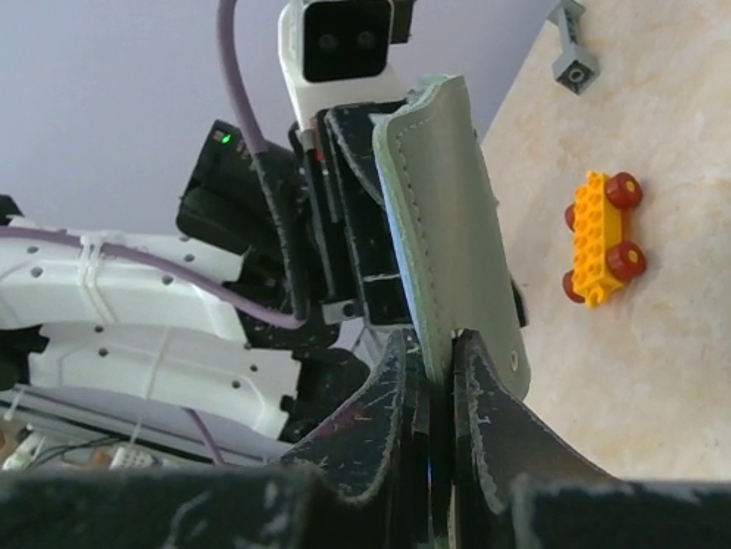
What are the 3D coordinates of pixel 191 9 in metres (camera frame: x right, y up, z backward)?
(-0.193, 0.300, -0.743)

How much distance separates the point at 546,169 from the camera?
614 millimetres

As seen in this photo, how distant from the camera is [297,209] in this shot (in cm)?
35.5

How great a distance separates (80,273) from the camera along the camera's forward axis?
437 mm

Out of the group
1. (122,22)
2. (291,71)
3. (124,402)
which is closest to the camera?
(291,71)

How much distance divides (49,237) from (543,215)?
1.313 ft

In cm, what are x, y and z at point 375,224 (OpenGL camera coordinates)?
(0.5, 2.2, -27.7)

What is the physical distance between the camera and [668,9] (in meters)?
0.521

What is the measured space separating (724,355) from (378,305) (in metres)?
0.211

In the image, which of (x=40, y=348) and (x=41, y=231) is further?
(x=40, y=348)

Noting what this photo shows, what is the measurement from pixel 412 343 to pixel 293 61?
21.3 centimetres

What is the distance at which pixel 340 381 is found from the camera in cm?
55.1

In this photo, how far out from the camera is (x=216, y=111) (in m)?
0.782

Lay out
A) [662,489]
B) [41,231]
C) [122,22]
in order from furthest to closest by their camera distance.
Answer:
[122,22] > [41,231] > [662,489]

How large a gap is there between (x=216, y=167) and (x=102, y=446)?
25.34 inches

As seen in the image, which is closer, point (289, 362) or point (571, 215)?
point (571, 215)

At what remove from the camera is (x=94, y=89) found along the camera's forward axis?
0.753m

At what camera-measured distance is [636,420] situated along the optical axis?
0.387m

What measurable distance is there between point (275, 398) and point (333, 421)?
45.0 cm

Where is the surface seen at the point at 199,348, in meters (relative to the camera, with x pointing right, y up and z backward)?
(-0.129, -0.058, -0.530)

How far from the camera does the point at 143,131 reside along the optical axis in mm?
777

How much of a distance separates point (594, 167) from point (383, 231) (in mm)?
332

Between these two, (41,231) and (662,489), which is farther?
(41,231)
